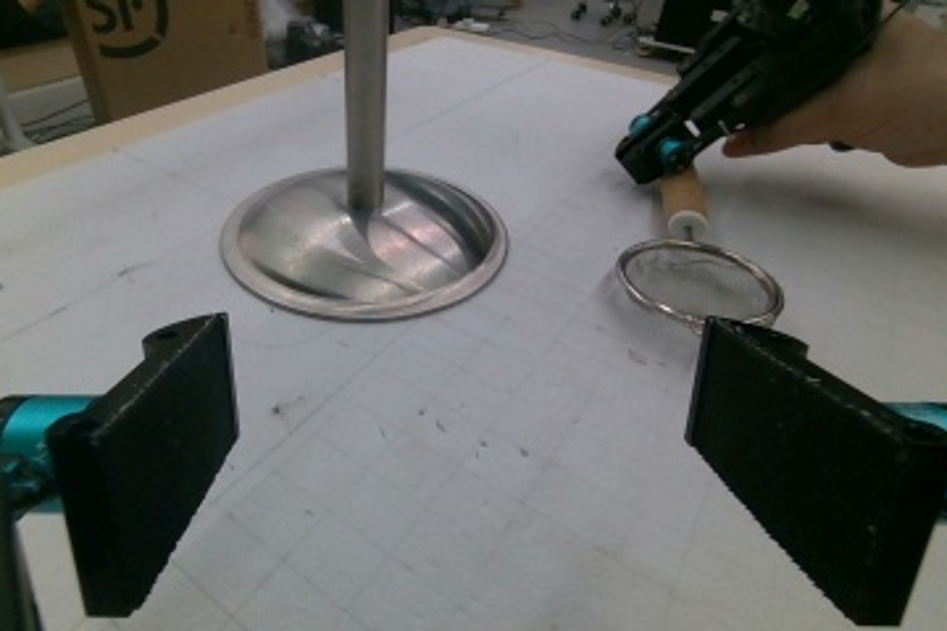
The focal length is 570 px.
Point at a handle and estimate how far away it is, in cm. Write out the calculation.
Pixel: (682, 187)
Edge pixels: (663, 211), (706, 200)
Size in pixels = √((706 − 663)² + (211 − 200)²) = 44 px
Real size ≈ 2.4 cm
Distance from the camera = focal length × real size / size in pixels = 570 × 2.4 / 44 = 31.1 cm
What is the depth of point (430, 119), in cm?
43.8
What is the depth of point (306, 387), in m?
0.213
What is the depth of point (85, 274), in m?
0.263
